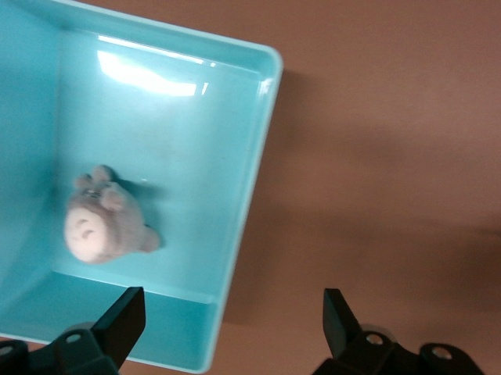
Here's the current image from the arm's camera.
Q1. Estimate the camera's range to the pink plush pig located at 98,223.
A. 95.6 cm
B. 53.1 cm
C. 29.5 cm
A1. C.

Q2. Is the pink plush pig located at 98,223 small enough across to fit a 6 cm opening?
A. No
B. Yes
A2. A.

